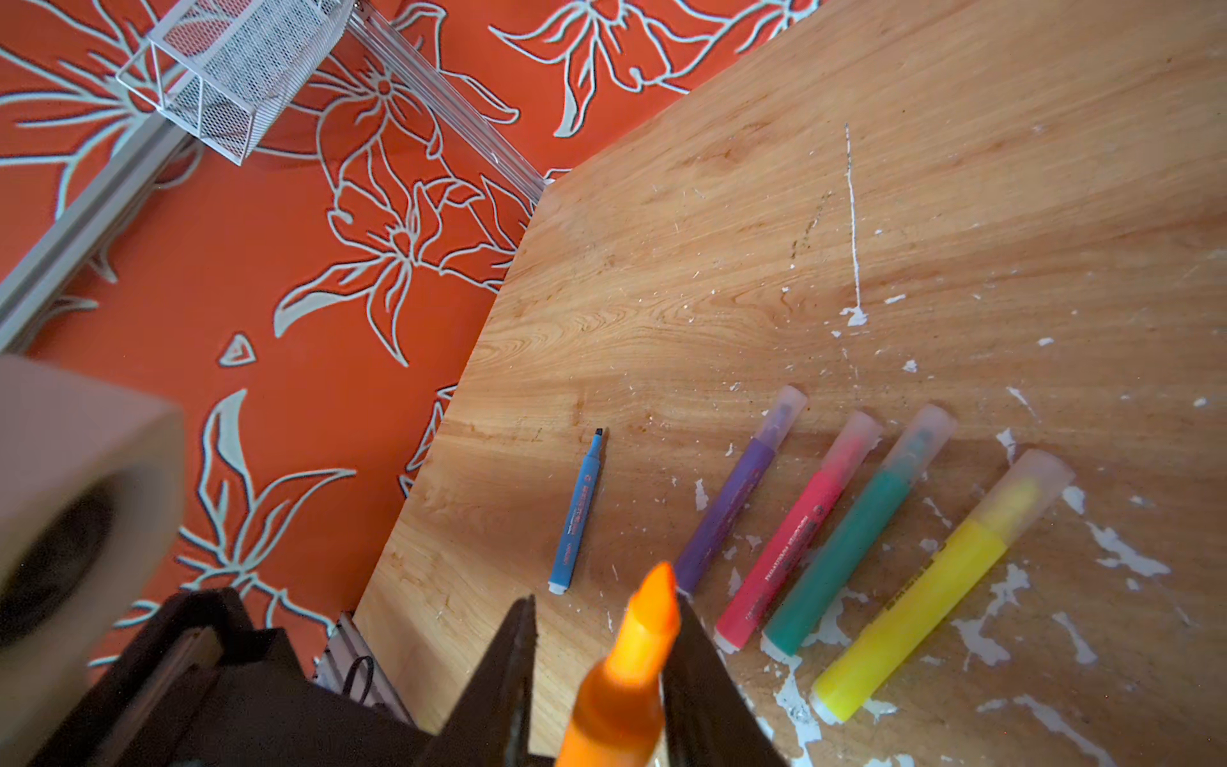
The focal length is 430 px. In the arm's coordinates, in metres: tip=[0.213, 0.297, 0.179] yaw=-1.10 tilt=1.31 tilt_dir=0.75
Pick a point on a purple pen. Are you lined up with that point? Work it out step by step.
Purple pen: pixel (709, 536)
Spot straight below the gripper: (861, 688)
Offset right in the image ~ -0.056 m
Offset up in the image ~ 0.075 m
Image right, in the arm's axes = (cos(yaw), sin(yaw)) = (cos(-1.10), sin(-1.10)) = (0.454, -0.891)
Image up, in the arm's axes = (-sin(yaw), cos(yaw)) = (0.891, 0.454)
Move = offset right * image right + offset up * image up = -0.056 * (0.454, -0.891) + 0.075 * (0.891, 0.454) = (0.041, 0.084) m
New position = tip + move = (0.213, 0.297) + (0.041, 0.084) = (0.254, 0.381) m
Length of the move = sqrt(0.041**2 + 0.084**2) = 0.093 m
Lined up (within 0.02 m)? 0.093 >= 0.02, so no
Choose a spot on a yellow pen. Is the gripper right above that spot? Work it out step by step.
Yellow pen: pixel (1037, 477)
Spot straight below the gripper: (861, 688)
Offset right in the image ~ 0.088 m
Offset up in the image ~ 0.055 m
Image right, in the arm's axes = (cos(yaw), sin(yaw)) = (cos(-1.10), sin(-1.10)) = (0.454, -0.891)
Image up, in the arm's axes = (-sin(yaw), cos(yaw)) = (0.891, 0.454)
Move = offset right * image right + offset up * image up = 0.088 * (0.454, -0.891) + 0.055 * (0.891, 0.454) = (0.089, -0.053) m
New position = tip + move = (0.213, 0.297) + (0.089, -0.053) = (0.302, 0.244) m
Length of the move = sqrt(0.089**2 + (-0.053)**2) = 0.104 m
Lined up (within 0.02 m)? 0.104 >= 0.02, so no
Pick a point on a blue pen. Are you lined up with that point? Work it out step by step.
Blue pen: pixel (581, 499)
Spot straight below the gripper: (861, 688)
Offset right in the image ~ -0.161 m
Offset up in the image ~ 0.131 m
Image right, in the arm's axes = (cos(yaw), sin(yaw)) = (cos(-1.10), sin(-1.10)) = (0.454, -0.891)
Image up, in the arm's axes = (-sin(yaw), cos(yaw)) = (0.891, 0.454)
Move = offset right * image right + offset up * image up = -0.161 * (0.454, -0.891) + 0.131 * (0.891, 0.454) = (0.044, 0.203) m
New position = tip + move = (0.213, 0.297) + (0.044, 0.203) = (0.257, 0.500) m
Length of the move = sqrt(0.044**2 + 0.203**2) = 0.208 m
Lined up (within 0.02 m)? 0.208 >= 0.02, so no
